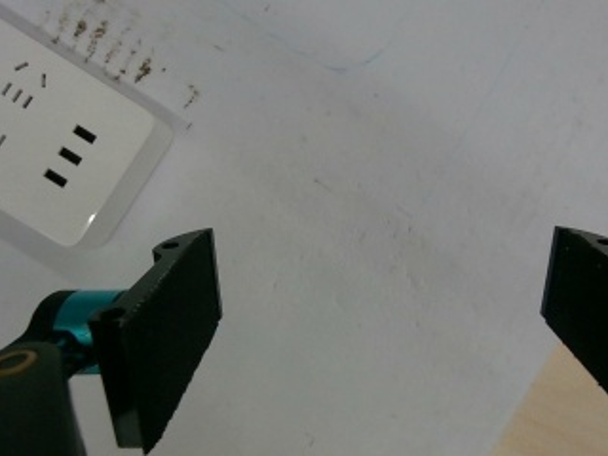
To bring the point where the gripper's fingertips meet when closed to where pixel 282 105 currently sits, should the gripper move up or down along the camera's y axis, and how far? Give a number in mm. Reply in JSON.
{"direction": "up", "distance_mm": 82}

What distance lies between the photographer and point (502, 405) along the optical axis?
248 mm

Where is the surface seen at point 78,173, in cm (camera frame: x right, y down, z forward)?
(-11.9, -2.9, 22.9)

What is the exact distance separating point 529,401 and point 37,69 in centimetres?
34.8

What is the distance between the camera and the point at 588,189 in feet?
0.821

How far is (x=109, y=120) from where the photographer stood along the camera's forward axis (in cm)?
22.9

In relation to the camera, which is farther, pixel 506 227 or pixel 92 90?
pixel 506 227

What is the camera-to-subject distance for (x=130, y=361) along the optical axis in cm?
6.5

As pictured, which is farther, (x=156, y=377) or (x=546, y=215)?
(x=546, y=215)

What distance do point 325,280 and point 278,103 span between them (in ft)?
0.369

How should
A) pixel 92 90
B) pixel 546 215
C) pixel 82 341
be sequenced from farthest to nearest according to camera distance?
pixel 546 215
pixel 92 90
pixel 82 341

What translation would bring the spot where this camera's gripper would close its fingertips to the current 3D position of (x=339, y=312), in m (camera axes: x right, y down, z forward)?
(0.004, 0.045, 0.141)

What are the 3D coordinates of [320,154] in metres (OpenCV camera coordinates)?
(0.011, -0.045, 0.255)

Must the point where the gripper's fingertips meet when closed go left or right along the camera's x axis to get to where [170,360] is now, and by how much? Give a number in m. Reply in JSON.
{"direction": "left", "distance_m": 0.042}

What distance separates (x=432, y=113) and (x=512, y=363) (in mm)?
166

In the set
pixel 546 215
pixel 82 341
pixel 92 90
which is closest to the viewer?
pixel 82 341

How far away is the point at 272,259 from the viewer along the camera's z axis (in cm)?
25.4

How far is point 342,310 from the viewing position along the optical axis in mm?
252

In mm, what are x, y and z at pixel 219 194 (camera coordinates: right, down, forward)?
(-51, -20, 256)

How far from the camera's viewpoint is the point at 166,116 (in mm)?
258

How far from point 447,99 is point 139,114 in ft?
0.594

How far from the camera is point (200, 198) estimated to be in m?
0.256

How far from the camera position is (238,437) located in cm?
25.3

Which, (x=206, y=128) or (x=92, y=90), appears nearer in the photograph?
(x=92, y=90)

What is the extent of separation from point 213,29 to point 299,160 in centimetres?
9.6

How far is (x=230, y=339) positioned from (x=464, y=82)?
0.216m

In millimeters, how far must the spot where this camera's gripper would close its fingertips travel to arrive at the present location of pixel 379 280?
146
